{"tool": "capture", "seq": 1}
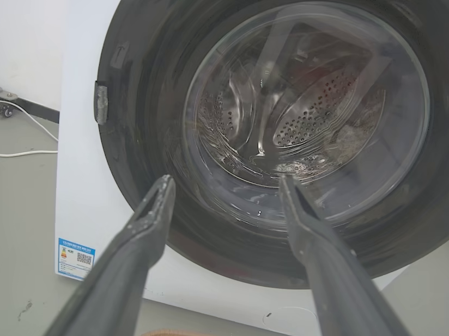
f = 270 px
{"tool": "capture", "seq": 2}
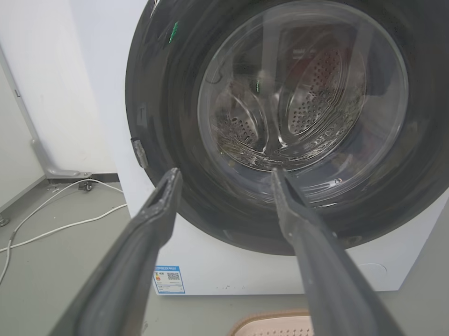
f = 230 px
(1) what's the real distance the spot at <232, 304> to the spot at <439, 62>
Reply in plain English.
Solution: 0.660 m or so.
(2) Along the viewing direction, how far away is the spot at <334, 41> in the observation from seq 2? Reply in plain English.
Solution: About 0.315 m.
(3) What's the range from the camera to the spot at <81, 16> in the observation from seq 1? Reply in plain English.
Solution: The spot at <81, 16> in the observation from seq 1 sits about 0.314 m away.
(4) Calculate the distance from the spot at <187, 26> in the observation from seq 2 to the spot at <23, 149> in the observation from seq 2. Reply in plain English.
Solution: That's roughly 1.098 m.
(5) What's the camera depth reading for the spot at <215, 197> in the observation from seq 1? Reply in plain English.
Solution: Approximately 0.430 m.
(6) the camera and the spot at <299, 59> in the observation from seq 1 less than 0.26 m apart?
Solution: no
